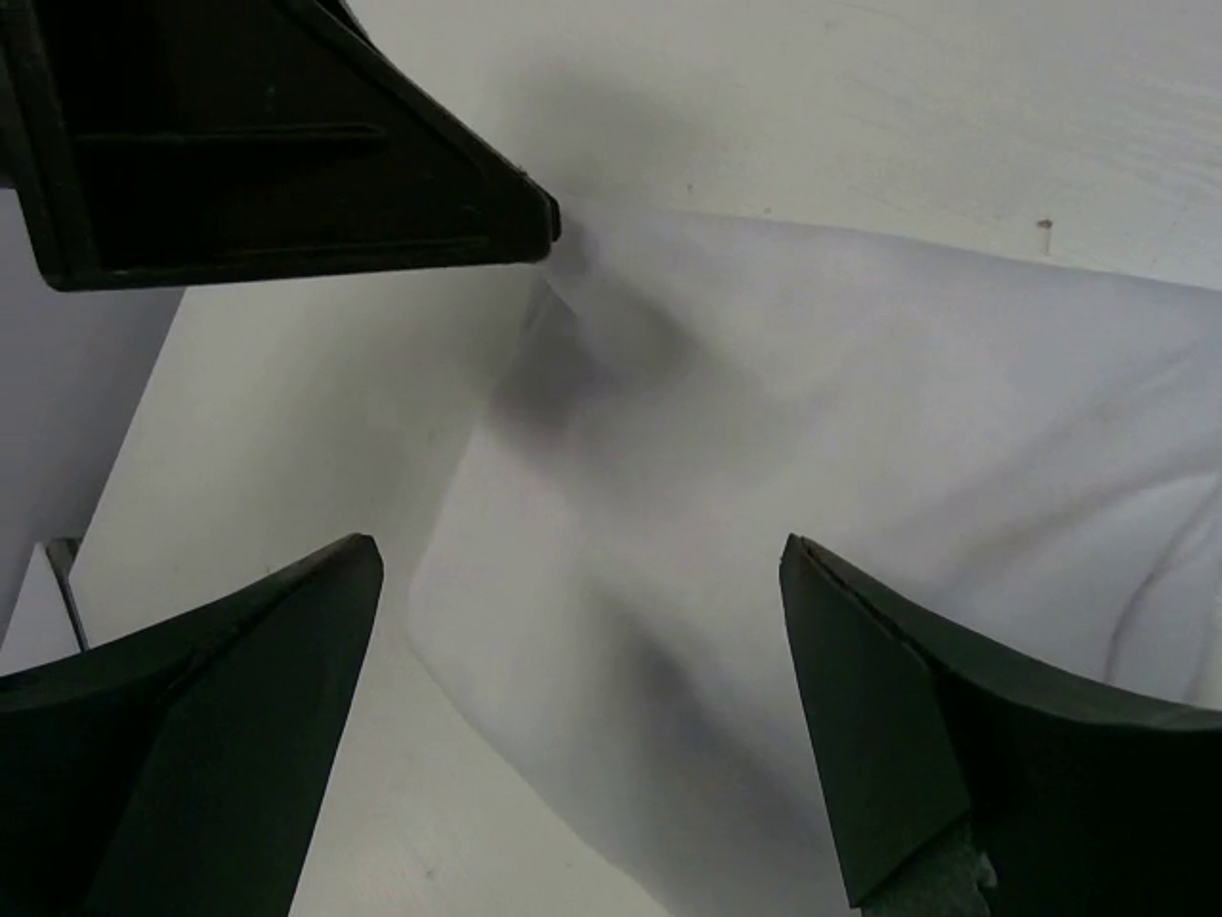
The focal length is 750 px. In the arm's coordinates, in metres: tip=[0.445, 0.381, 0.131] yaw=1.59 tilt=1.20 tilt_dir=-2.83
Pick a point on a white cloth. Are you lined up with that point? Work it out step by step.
White cloth: at (990, 430)
Going straight down, the gripper lands at: (799, 584)
Gap right in the image ≈ 0.058 m
Gap up in the image ≈ 0.040 m
Image right, in the arm's axes = (cos(yaw), sin(yaw)) = (cos(1.59), sin(1.59)) = (-0.019, 1.000)
Image up, in the arm's axes = (-sin(yaw), cos(yaw)) = (-1.000, -0.019)
Move = gap right × image right + gap up × image up = 0.058 × (-0.019, 1.000) + 0.040 × (-1.000, -0.019) = (-0.041, 0.057) m
Goal = tip + move = (0.445, 0.381) + (-0.041, 0.057) = (0.404, 0.438) m
Length of the move = √((-0.041)² + 0.057²) = 0.070 m
Lined up (within 0.02 m)? 0.070 ≥ 0.02, so no
